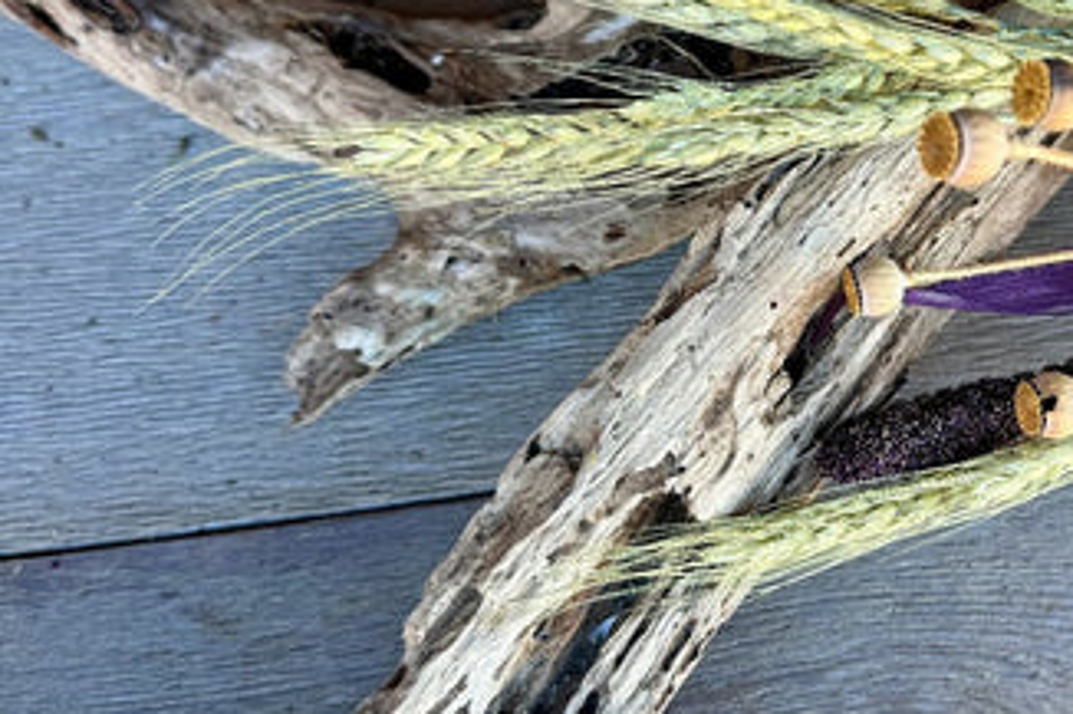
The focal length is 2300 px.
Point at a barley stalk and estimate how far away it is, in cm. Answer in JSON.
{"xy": [630, 136], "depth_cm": 40.7}
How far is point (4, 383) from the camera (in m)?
0.54
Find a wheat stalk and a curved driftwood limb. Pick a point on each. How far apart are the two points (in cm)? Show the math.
Wheat stalk: at (903, 505), depth ≈ 43.1 cm
Curved driftwood limb: at (465, 281), depth ≈ 50.2 cm
Gap across the image ≈ 10.1 cm
Depth gap = 50.2 − 43.1 = 7.1 cm
Straight-line distance = √(gap across the image² + depth gap²) = √(10.1² + 7.1²) = 12.3 cm
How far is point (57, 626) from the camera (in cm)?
53.1
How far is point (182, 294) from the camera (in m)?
0.54
